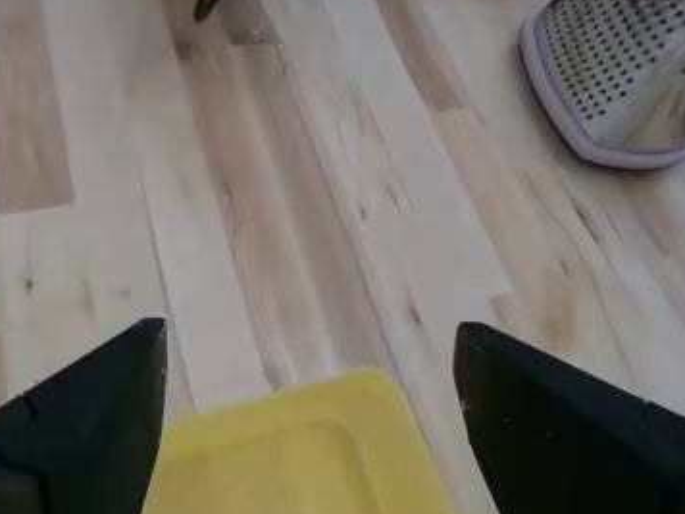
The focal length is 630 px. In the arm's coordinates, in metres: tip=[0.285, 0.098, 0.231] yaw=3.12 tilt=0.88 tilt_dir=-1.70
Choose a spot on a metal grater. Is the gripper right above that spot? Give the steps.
Metal grater: pixel (657, 24)
Going straight down, the gripper lands at: (214, 510)
Offset right in the picture ≈ 0.260 m
Offset up in the picture ≈ 0.273 m
Picture right, in the arm's axes = (cos(yaw), sin(yaw)) = (cos(3.12), sin(3.12)) = (-1.000, 0.022)
Picture up, in the arm's axes = (-sin(yaw), cos(yaw)) = (-0.022, -1.000)
Move = offset right × picture right + offset up × picture up = 0.260 × (-1.000, 0.022) + 0.273 × (-0.022, -1.000) = (-0.266, -0.267) m
Goal = tip + move = (0.285, 0.098) + (-0.266, -0.267) = (0.019, -0.169) m
Length of the move = √((-0.266)² + (-0.267)²) = 0.377 m
Lined up (within 0.02 m)? 0.377 ≥ 0.02, so no
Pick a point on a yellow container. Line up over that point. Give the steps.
Yellow container: pixel (293, 488)
Going straight down, the gripper lands at: (214, 510)
Offset right in the picture ≈ 0.041 m
Offset up in the picture ≈ 0.012 m
Picture right, in the arm's axes = (cos(yaw), sin(yaw)) = (cos(3.12), sin(3.12)) = (-1.000, 0.022)
Picture up, in the arm's axes = (-sin(yaw), cos(yaw)) = (-0.022, -1.000)
Move = offset right × picture right + offset up × picture up = 0.041 × (-1.000, 0.022) + 0.012 × (-0.022, -1.000) = (-0.041, -0.011) m
Goal = tip + move = (0.285, 0.098) + (-0.041, -0.011) = (0.244, 0.087) m
Length of the move = √((-0.041)² + (-0.011)²) = 0.042 m
Already lined up (within 0.02 m)? 0.042 ≥ 0.02, so no
